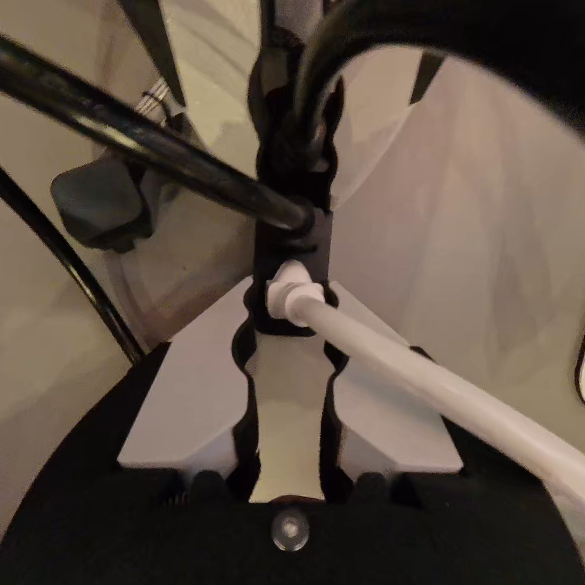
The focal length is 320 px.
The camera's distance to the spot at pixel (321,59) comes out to 64 millimetres.
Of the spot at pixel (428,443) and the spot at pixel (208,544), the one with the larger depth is the spot at pixel (428,443).
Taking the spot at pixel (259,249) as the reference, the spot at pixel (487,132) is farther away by 27 millimetres.
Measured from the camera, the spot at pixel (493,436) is 61 millimetres away.
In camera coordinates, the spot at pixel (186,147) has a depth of 63 millimetres.
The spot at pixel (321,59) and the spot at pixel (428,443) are 81 millimetres apart.
